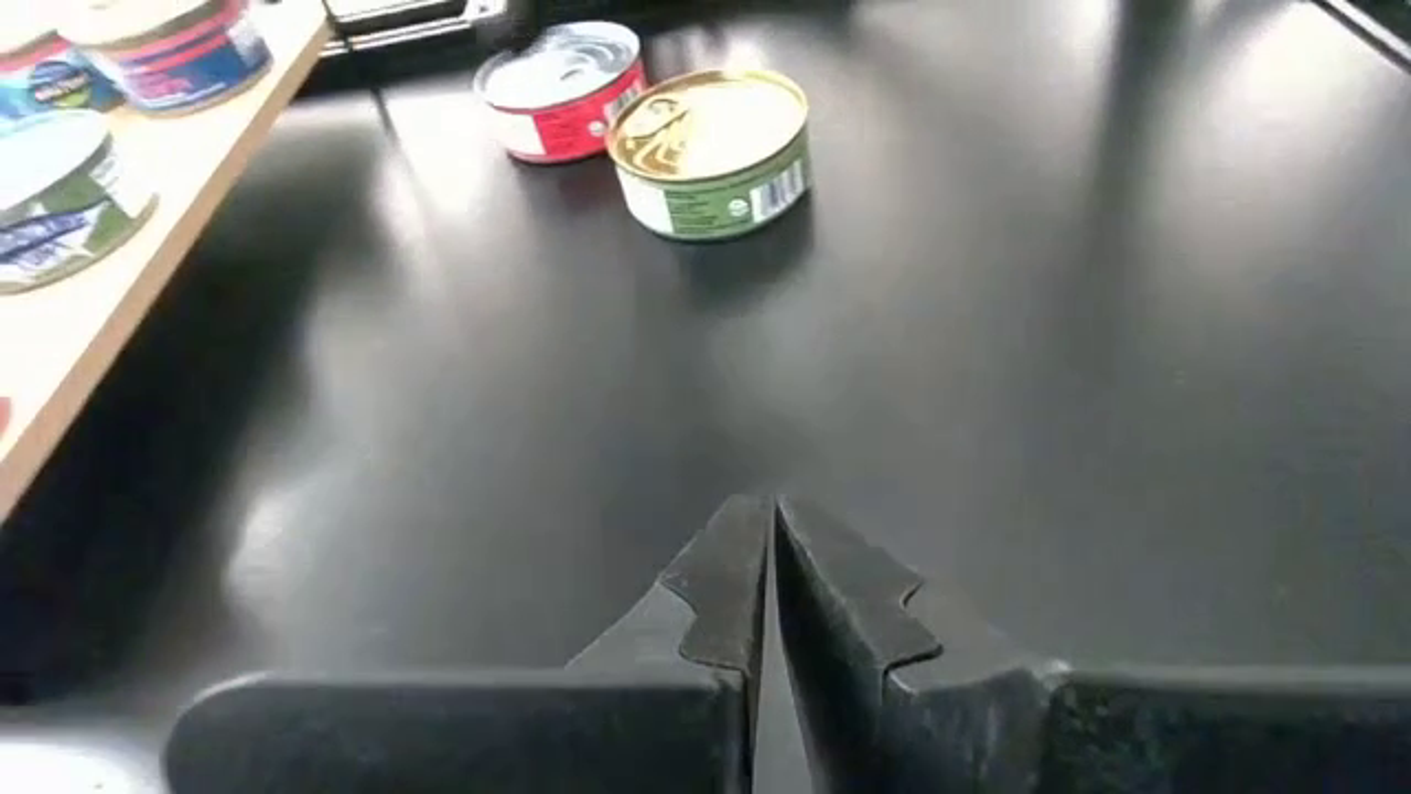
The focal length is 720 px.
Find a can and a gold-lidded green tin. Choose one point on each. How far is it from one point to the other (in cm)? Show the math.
Can: at (556, 89), depth ≈ 34.2 cm
Gold-lidded green tin: at (708, 140), depth ≈ 29.4 cm
Offset across the image ≈ 8.5 cm
Depth offset = 34.2 − 29.4 = 4.8 cm
Total distance = √(offset across the image² + depth offset²) = √(8.5² + 4.8²) = 9.8 cm
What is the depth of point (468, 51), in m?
0.455
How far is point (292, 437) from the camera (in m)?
0.269
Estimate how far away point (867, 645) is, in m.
0.064
